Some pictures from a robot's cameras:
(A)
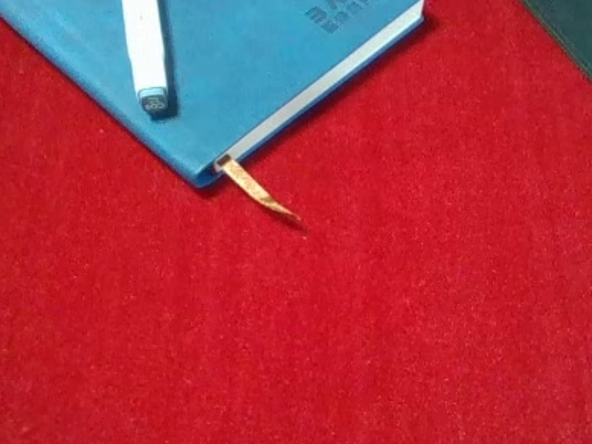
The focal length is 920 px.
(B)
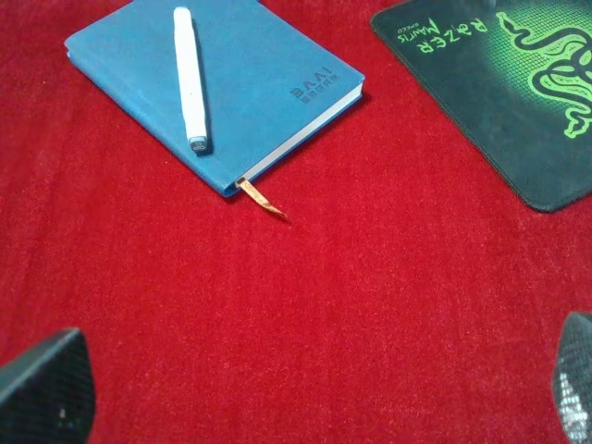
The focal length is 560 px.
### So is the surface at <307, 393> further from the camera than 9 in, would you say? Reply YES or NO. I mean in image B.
YES

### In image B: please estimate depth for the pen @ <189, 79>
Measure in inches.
17.3 in

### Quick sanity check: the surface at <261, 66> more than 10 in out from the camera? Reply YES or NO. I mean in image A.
YES

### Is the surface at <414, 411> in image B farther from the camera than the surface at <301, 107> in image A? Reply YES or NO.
NO

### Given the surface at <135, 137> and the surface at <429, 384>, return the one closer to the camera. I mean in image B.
the surface at <429, 384>

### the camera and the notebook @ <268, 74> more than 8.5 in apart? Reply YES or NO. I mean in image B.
YES

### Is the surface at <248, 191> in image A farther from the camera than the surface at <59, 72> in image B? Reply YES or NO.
NO

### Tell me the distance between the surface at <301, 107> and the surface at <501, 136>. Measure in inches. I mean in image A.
3.7 in

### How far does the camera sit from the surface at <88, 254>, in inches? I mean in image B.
15.0 in

